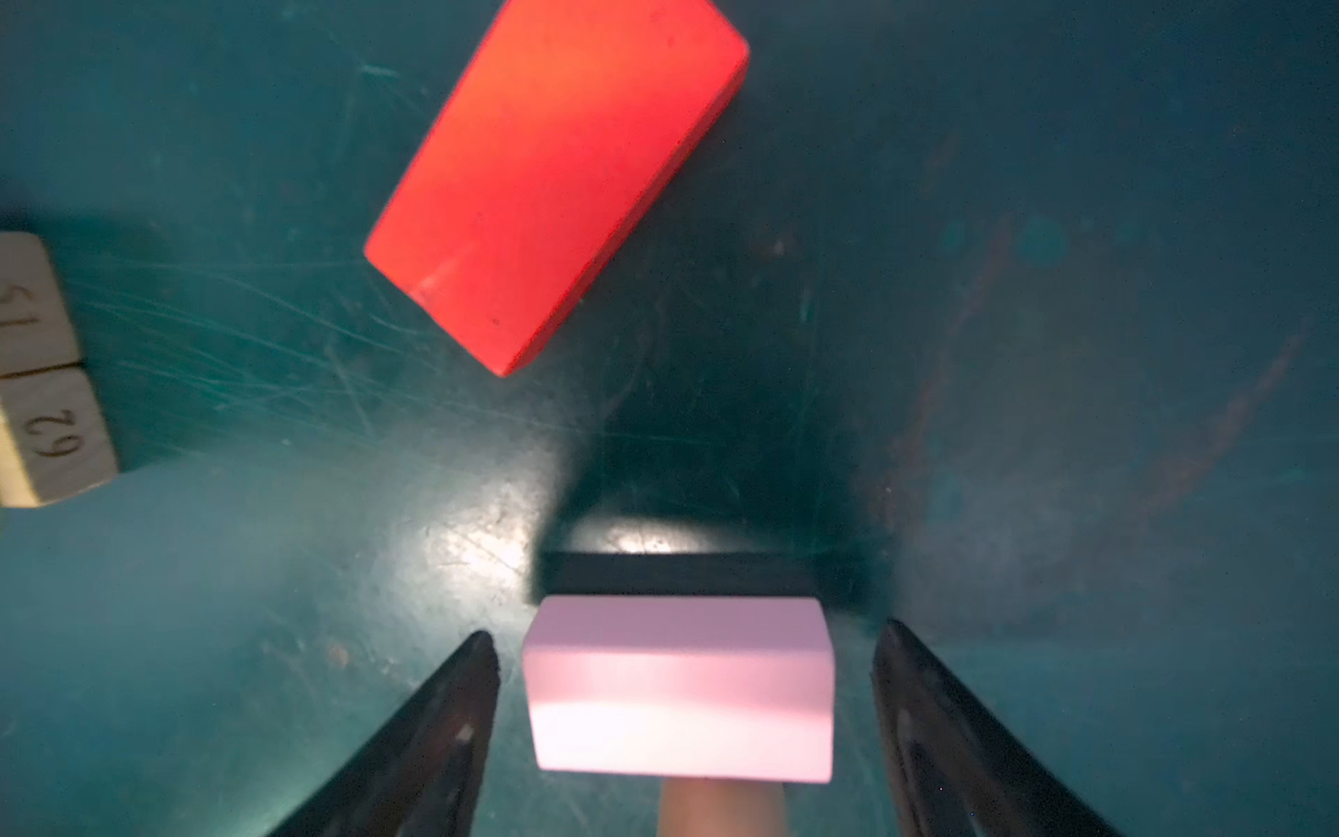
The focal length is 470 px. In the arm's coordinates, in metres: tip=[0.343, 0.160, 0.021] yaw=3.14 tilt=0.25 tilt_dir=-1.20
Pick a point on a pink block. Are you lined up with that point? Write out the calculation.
Pink block: at (667, 684)
Spot straight below the gripper: (668, 653)
Error right in the picture ≈ 0.000 m
Error up in the picture ≈ -0.002 m
Picture right, in the arm's axes = (cos(yaw), sin(yaw)) = (cos(3.14), sin(3.14)) = (-1.000, 0.002)
Picture up, in the arm's axes = (-sin(yaw), cos(yaw)) = (-0.002, -1.000)
Move = error right × picture right + error up × picture up = 0.000 × (-1.000, 0.002) + (-0.002) × (-0.002, -1.000) = (0.000, 0.002) m
Goal = tip + move = (0.343, 0.160) + (0.000, 0.002) = (0.343, 0.162) m
Distance to move = √(0.000² + 0.002²) = 0.002 m
Lined up (within 0.02 m)? 0.002 < 0.02, so yes
